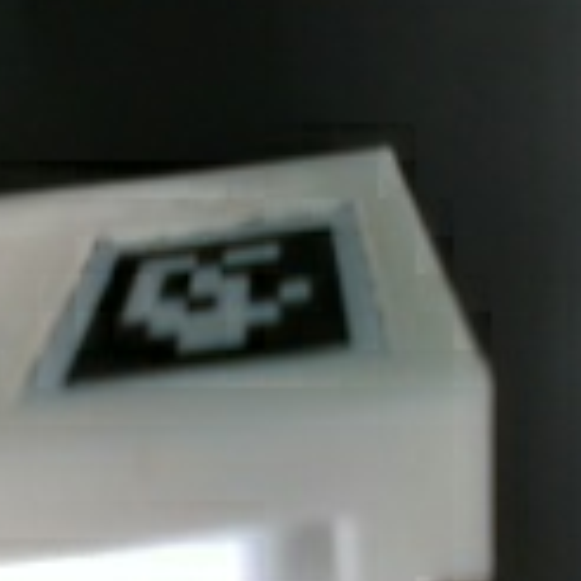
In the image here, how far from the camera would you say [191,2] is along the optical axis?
0.120 m

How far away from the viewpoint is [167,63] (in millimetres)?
121

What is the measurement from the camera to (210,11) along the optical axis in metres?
0.120

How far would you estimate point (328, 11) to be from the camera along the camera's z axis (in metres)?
0.120

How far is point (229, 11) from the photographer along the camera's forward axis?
0.394 ft

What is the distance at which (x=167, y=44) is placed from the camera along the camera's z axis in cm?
12.1

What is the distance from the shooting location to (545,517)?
0.437ft

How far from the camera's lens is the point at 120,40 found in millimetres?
120
